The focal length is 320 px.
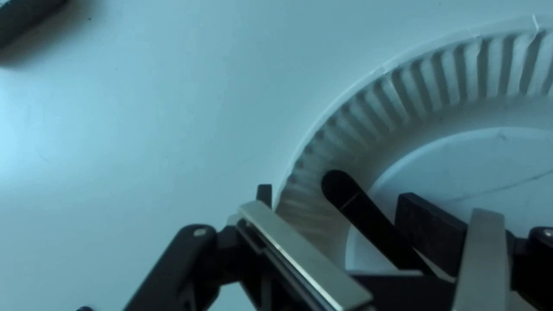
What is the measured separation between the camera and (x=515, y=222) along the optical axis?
142 mm

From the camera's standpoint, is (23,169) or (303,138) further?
(23,169)

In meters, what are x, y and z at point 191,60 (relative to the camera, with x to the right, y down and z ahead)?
(-0.058, -0.065, 0.211)

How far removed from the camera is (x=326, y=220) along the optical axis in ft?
0.570

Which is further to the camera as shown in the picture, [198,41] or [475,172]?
[198,41]

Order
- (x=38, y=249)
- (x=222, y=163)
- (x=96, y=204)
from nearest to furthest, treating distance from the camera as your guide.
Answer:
(x=222, y=163) → (x=96, y=204) → (x=38, y=249)

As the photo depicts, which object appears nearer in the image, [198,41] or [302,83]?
[302,83]

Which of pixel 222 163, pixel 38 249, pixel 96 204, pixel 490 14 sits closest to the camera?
pixel 490 14

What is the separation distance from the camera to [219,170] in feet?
0.667

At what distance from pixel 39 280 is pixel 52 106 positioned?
0.490 ft

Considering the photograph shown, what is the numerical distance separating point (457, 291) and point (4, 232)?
0.365m

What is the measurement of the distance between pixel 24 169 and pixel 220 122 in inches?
7.96

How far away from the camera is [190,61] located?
211mm

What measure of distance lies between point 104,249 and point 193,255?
7.35 inches

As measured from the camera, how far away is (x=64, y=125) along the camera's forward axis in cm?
25.8

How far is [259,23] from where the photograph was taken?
7.57 inches

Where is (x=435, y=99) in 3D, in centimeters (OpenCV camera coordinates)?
(7.3, -2.7, 14.8)

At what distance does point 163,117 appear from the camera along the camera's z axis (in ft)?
0.723

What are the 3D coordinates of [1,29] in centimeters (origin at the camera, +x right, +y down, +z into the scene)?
(-23.0, -10.6, 26.4)

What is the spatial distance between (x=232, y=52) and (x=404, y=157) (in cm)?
12.0

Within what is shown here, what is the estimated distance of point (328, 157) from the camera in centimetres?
16.9

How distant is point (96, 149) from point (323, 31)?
0.189m

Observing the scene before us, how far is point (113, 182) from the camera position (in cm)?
23.8
